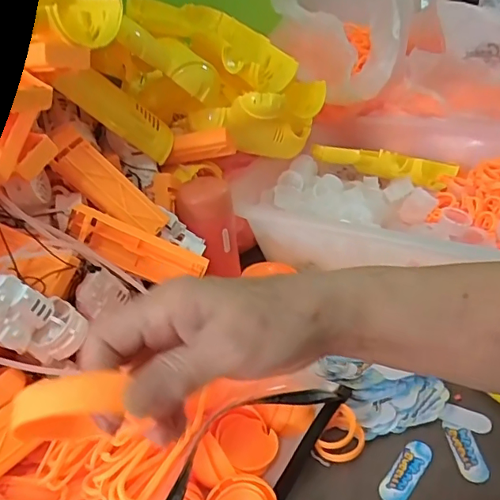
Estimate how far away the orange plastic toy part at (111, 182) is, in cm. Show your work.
Endpoints: (52, 133), (156, 235)
Actual span ≈ 11.9 cm
Span in the image = √((156 - 52)² + (235 - 133)²) = 146 px
Focal length ≈ 500 px
Distance = focal length × actual span / span in the image = 500 × 11.9 / 146 = 40.8 cm
